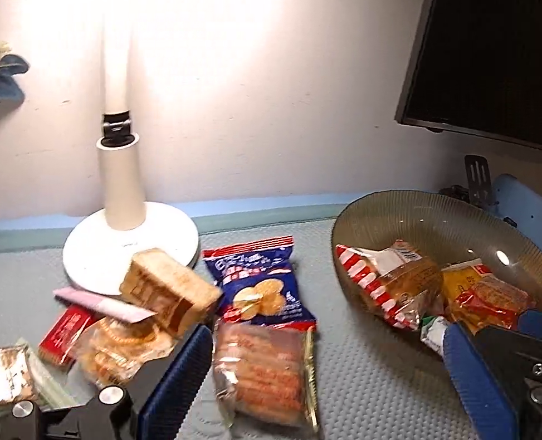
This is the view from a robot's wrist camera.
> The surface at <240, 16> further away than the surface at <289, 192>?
No.
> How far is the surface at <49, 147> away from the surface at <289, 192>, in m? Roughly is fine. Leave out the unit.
0.35
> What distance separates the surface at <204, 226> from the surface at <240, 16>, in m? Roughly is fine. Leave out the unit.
0.25
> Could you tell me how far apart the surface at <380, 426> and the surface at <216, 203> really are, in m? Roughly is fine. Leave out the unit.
0.35
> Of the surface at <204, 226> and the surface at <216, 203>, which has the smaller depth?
surface at <204, 226>
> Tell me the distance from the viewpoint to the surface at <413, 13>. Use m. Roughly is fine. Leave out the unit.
0.39
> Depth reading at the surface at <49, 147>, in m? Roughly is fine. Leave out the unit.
0.37
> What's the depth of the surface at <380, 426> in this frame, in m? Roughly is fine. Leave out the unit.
0.22
